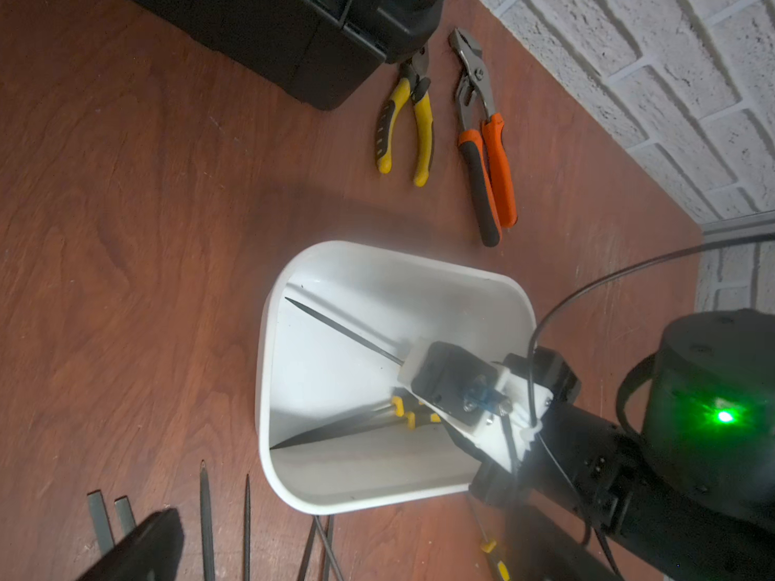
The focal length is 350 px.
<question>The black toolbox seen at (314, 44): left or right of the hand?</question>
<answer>left</answer>
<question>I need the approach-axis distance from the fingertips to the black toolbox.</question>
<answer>approx. 8.0 inches</answer>
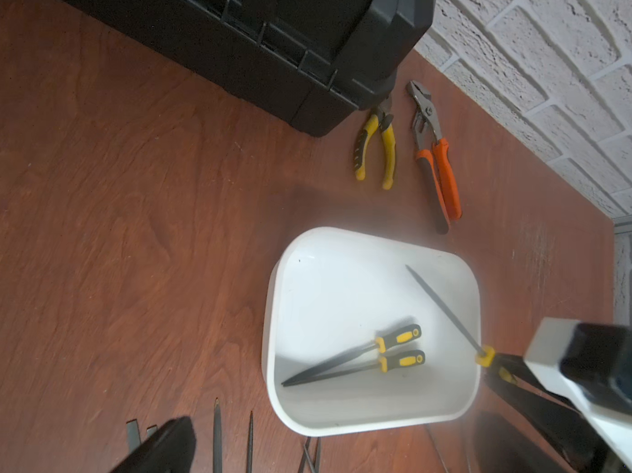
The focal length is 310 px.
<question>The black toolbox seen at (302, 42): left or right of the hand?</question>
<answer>left</answer>
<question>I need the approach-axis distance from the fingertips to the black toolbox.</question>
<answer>approx. 8.1 inches</answer>
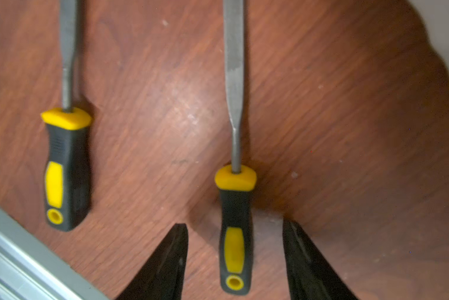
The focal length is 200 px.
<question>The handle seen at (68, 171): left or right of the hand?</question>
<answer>left</answer>
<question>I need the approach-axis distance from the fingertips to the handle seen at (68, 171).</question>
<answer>approx. 0.3 inches</answer>
